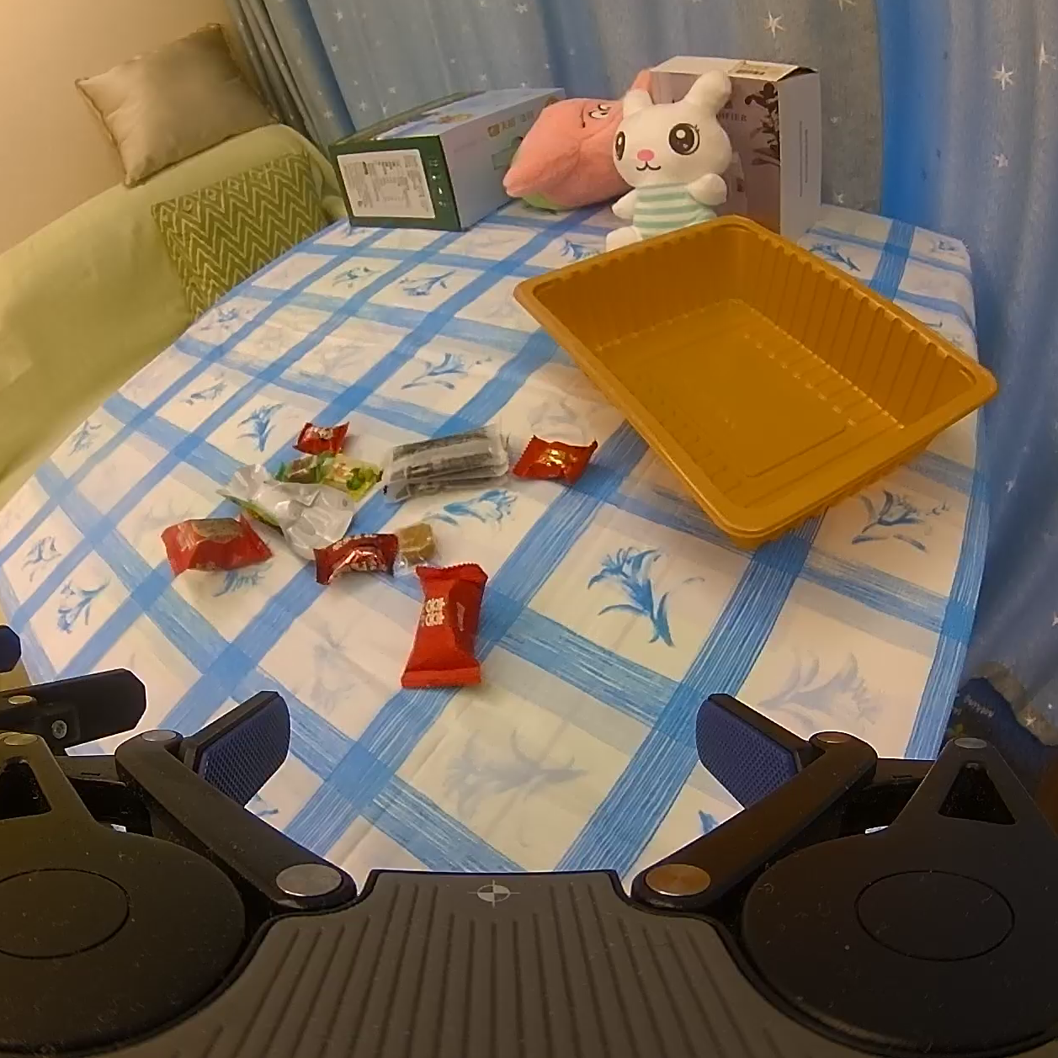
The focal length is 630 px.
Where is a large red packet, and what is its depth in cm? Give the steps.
Position in the image: (444, 658)
Edge pixels: (440, 686), (448, 567)
Size in the image = √((448 - 440)² + (686 - 567)²) = 119 px
True size ≈ 6.2 cm
Distance = focal length × true size / size in the image = 630 × 6.2 / 119 = 32.8 cm
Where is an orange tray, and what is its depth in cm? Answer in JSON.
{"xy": [777, 381], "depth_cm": 40.4}
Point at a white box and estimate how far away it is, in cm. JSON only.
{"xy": [772, 115], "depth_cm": 42.1}
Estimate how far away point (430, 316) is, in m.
0.561
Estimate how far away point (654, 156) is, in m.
0.460
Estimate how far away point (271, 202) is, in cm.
126.0
